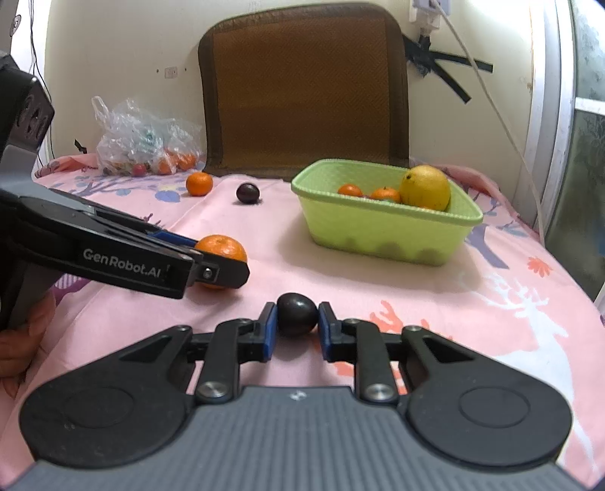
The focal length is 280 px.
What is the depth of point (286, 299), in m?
0.135
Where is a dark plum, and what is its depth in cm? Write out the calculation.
Position in the image: (297, 314)
Edges: (297, 293), (298, 337)
Span in pixels = sqrt((298 - 297)**2 + (337 - 293)**2) = 44 px
True span ~ 2.2 cm
Distance from the camera = focal length * true span / span in pixels = 280 * 2.2 / 44 = 14.0 cm
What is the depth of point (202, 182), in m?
0.353
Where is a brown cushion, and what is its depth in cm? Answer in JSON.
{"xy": [303, 87], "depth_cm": 43.3}
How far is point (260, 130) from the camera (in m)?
0.484
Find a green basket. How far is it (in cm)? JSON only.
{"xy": [382, 234], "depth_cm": 21.4}
